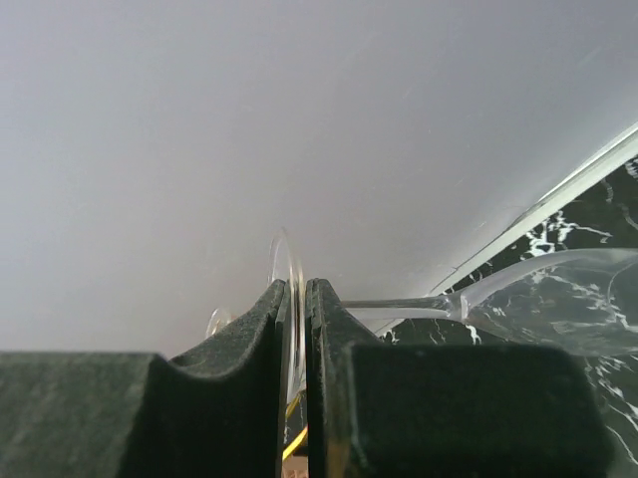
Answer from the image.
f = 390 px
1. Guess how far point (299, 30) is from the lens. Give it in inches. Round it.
13
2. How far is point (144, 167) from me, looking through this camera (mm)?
403
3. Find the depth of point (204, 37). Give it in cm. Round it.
32
